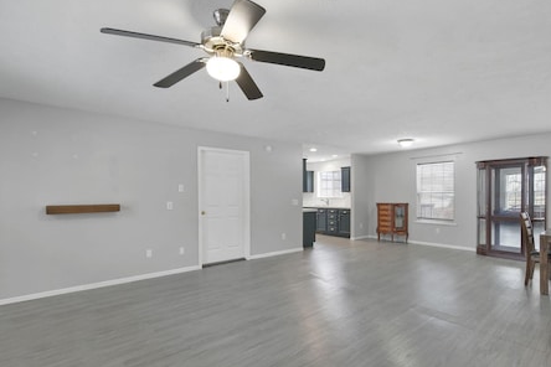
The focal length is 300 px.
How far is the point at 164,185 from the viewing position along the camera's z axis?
4970 millimetres

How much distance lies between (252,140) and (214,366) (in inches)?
173

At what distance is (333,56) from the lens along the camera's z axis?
2533 mm

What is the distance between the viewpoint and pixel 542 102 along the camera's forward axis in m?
3.52

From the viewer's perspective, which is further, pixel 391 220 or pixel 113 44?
pixel 391 220

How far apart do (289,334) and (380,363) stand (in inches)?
32.9

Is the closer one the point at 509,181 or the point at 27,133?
the point at 27,133

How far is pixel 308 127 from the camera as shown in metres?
5.09

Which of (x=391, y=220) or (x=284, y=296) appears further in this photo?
(x=391, y=220)

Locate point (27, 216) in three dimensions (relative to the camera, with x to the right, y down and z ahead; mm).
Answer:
(-3004, 421, 3928)

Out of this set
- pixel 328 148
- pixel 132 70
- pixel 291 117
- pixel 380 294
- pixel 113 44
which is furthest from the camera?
pixel 328 148

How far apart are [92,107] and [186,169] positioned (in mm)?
1549

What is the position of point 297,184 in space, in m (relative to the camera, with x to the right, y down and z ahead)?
(0.52, 0.03, 6.67)

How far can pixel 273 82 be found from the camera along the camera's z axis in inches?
123

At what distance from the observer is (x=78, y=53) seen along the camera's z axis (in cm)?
263

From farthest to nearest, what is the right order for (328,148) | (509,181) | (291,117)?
(328,148)
(509,181)
(291,117)

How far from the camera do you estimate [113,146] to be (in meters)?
4.56

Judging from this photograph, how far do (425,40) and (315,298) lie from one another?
2.87 metres

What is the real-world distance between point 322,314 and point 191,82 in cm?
275

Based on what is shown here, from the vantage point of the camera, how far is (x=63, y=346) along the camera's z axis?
8.56 ft

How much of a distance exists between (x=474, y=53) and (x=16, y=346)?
451 cm

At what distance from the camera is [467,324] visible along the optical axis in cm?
267

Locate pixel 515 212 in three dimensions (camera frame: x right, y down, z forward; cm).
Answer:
(473, 58, 554)
